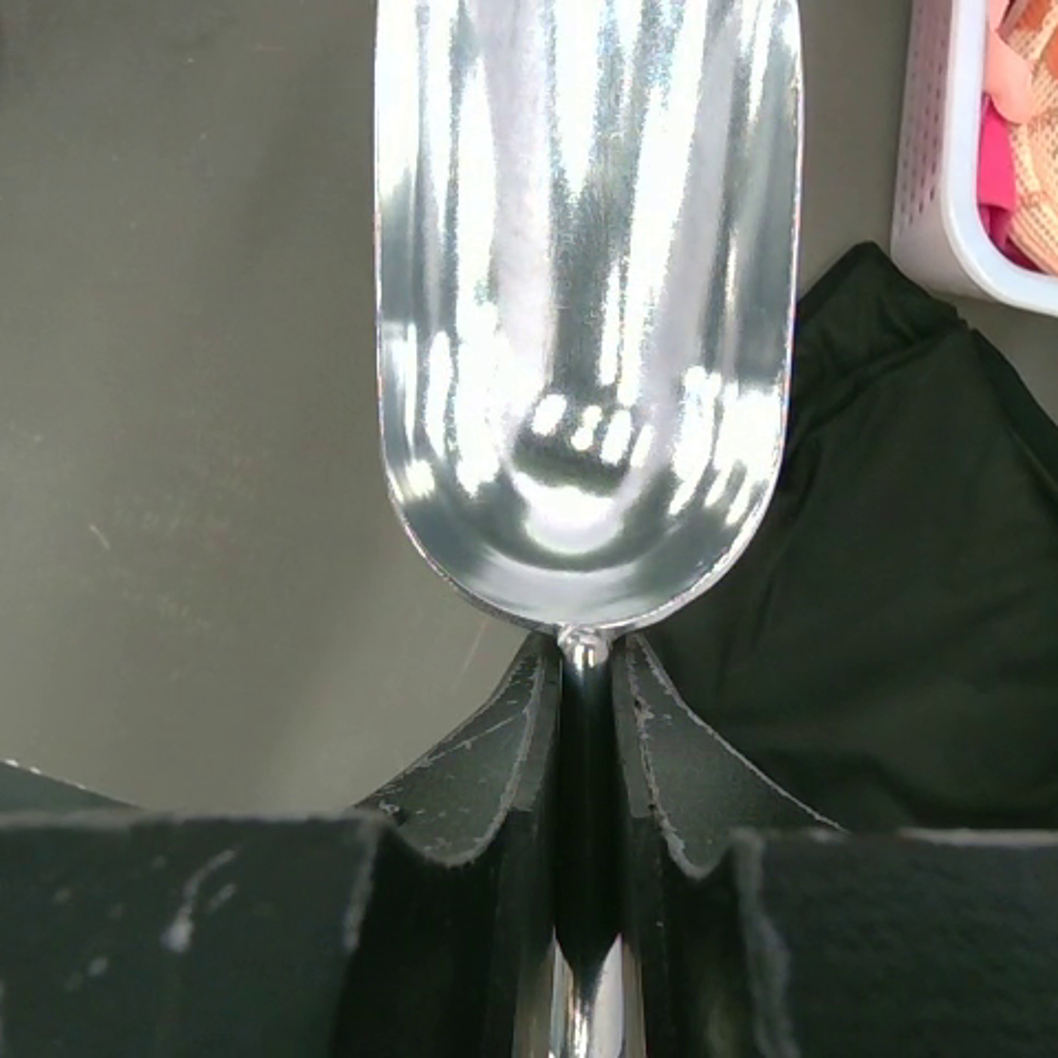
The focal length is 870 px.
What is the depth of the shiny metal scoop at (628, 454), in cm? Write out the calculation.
Actual size ~ 5.8 cm
Edges: (384, 454), (779, 454)
Size in pixels = 779 - 384 = 395 px
Depth = focal length * actual size / size in pixels = 870 * 5.8 / 395 = 12.8 cm
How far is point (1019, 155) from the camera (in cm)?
36.1
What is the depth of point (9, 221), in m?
0.325
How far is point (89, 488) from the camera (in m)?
0.332
